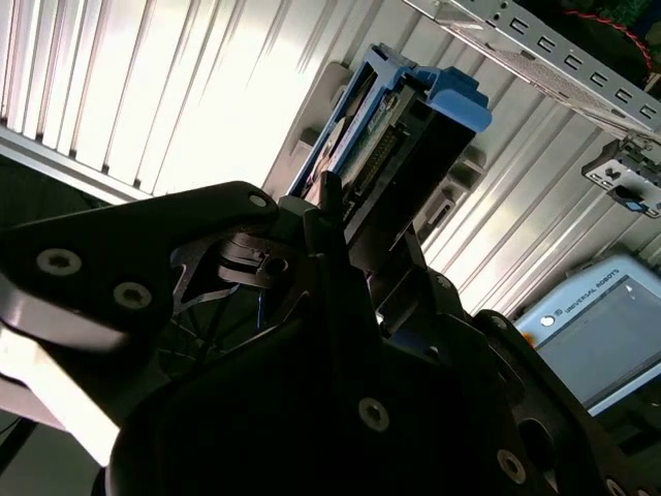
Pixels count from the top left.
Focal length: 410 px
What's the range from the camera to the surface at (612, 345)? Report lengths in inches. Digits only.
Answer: 22.2
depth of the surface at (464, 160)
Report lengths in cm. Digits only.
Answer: 42.9
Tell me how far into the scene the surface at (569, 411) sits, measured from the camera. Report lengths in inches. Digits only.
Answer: 3.8
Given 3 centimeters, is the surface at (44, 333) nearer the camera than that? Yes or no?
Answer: no
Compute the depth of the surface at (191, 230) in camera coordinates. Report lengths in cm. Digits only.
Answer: 8.8
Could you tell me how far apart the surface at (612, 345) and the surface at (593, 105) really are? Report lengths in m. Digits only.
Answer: 0.394
